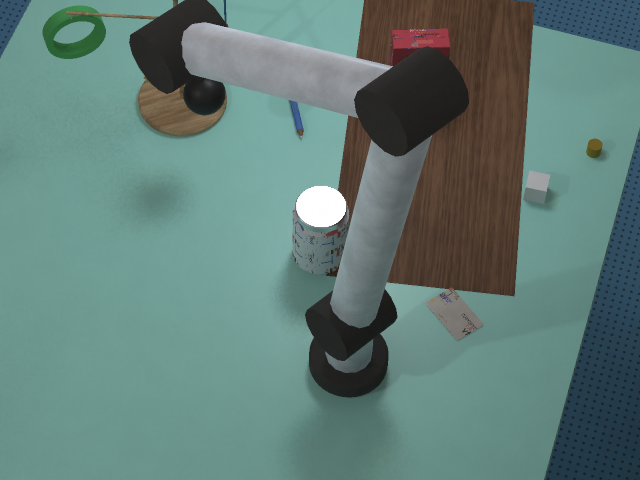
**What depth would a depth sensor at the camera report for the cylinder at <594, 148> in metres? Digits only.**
3.05

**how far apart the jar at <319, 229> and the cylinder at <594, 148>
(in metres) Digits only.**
0.54

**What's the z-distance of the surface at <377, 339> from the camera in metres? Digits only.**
2.82

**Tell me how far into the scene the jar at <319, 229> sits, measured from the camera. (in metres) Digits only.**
2.82

